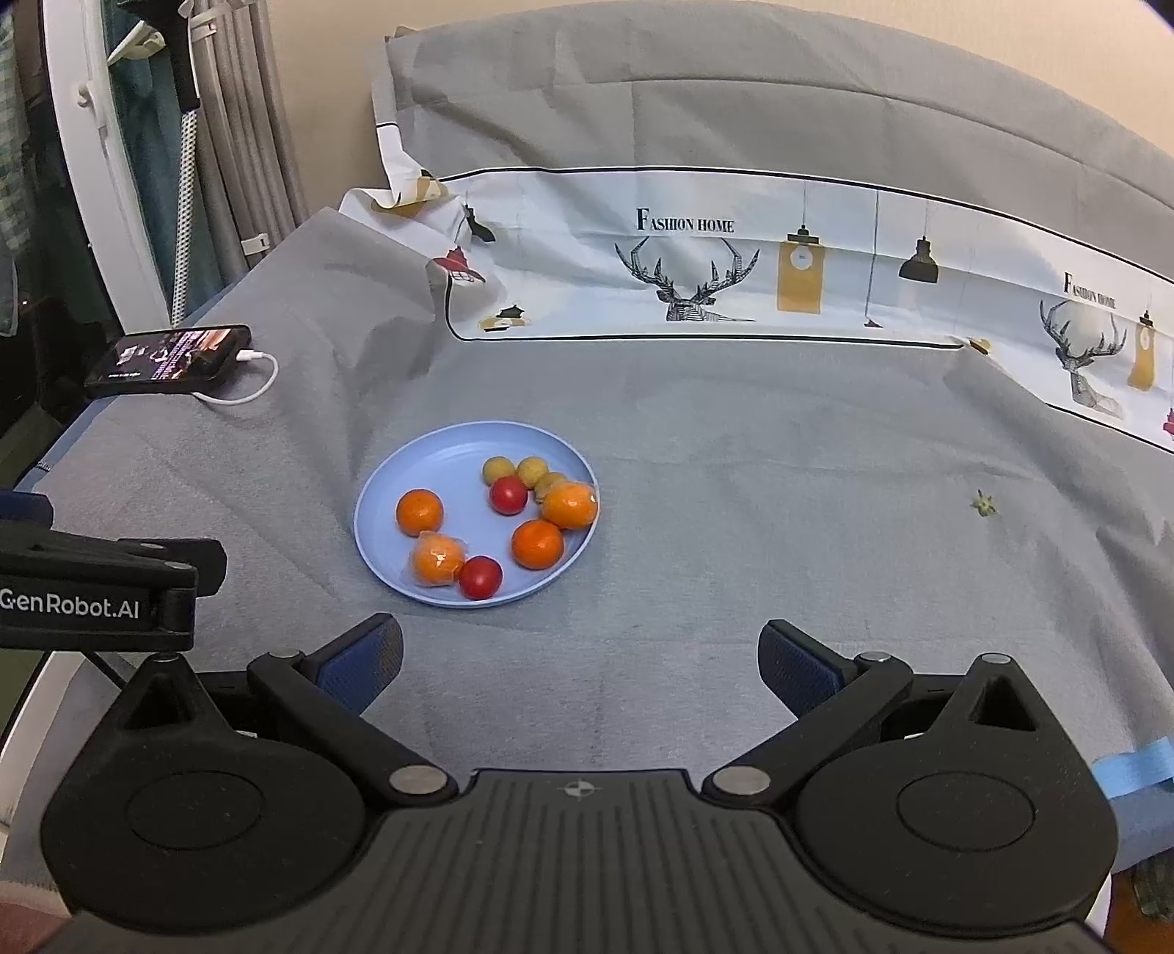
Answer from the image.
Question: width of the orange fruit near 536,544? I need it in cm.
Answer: 3.9 cm

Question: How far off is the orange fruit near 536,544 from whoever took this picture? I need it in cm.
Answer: 40.0 cm

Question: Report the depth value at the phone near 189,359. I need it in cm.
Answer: 34.9 cm

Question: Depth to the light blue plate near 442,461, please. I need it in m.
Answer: 0.487 m

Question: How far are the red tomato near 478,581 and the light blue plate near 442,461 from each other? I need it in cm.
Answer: 15.0 cm

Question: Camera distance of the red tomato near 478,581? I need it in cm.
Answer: 38.0 cm

